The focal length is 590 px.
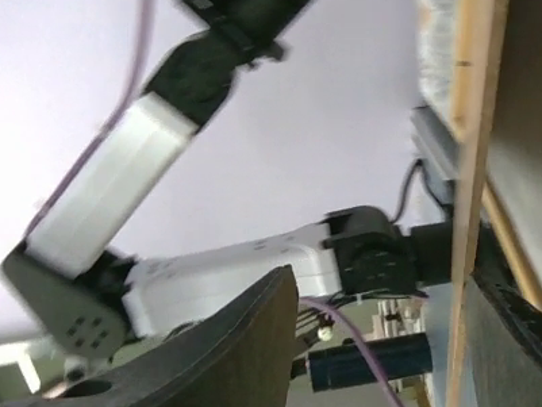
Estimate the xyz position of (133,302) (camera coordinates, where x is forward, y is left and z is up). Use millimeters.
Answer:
(564, 121, -90)

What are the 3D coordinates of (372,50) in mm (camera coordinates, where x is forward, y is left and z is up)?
(793, -140, 210)

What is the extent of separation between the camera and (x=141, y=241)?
3.025 feet

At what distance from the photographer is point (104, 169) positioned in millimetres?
513

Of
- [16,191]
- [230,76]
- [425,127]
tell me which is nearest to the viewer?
[230,76]

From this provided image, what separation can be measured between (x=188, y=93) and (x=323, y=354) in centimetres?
51.3

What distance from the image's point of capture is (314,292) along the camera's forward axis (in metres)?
0.558

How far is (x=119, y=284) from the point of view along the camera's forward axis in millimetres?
569

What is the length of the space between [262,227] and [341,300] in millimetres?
370

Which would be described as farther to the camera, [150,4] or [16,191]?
[16,191]

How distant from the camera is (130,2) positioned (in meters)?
0.766

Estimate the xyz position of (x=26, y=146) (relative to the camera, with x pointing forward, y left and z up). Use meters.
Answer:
(0.851, 0.319, 0.076)

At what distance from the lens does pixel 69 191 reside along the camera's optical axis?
1.713ft

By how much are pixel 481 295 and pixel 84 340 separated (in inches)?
19.82

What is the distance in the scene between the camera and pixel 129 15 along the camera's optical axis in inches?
30.41

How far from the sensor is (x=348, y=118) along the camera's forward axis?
839 millimetres

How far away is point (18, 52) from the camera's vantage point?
794mm

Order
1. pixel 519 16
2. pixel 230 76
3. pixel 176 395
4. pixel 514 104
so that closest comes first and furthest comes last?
pixel 176 395
pixel 519 16
pixel 514 104
pixel 230 76

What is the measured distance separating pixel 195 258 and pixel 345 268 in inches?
5.70

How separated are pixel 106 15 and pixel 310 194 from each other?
14.24 inches

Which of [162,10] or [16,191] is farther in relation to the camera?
[16,191]

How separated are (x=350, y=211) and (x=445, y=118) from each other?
0.165 metres
